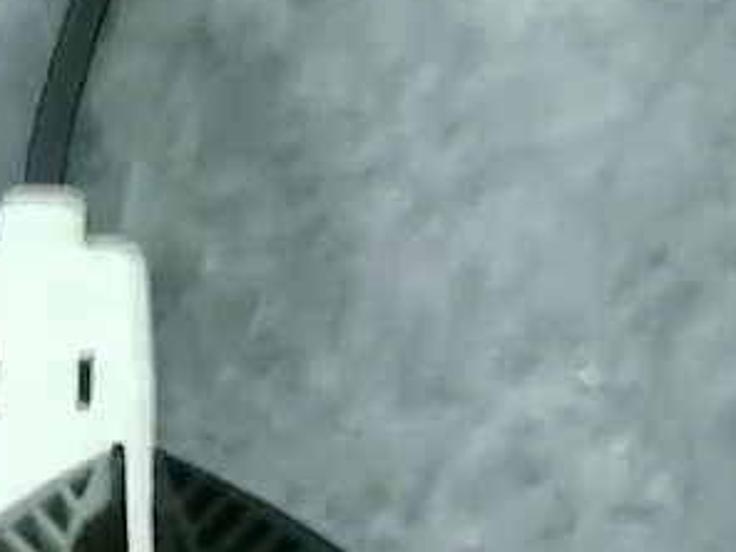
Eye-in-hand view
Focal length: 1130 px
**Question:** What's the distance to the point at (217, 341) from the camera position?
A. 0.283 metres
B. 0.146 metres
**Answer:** B. 0.146 metres

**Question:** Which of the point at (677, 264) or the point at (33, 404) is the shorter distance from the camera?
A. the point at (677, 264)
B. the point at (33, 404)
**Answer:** B. the point at (33, 404)

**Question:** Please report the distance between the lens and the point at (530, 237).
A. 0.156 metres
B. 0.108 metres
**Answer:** A. 0.156 metres

